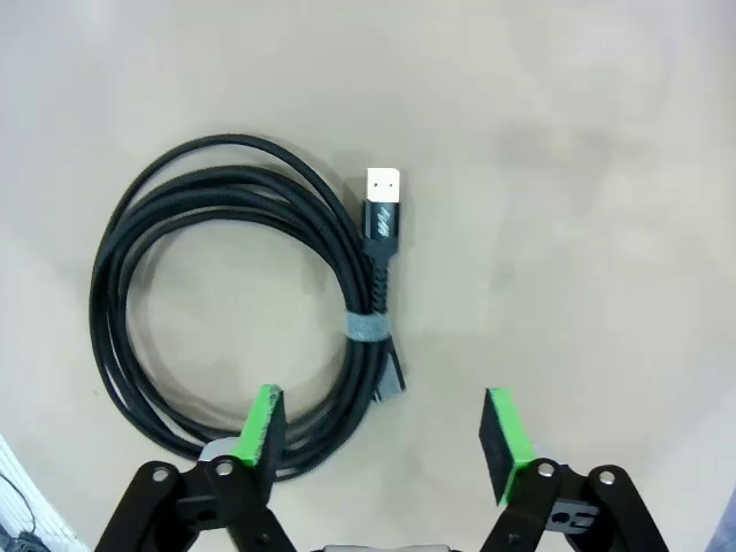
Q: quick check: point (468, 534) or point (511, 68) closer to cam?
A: Going with point (511, 68).
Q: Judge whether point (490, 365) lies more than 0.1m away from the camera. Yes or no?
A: yes
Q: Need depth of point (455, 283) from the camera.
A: I'd estimate 0.180m.
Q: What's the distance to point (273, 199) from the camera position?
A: 0.162m from the camera.
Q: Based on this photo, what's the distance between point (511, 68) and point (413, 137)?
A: Looks like 0.052m.
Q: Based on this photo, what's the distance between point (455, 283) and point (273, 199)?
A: About 0.086m apart.
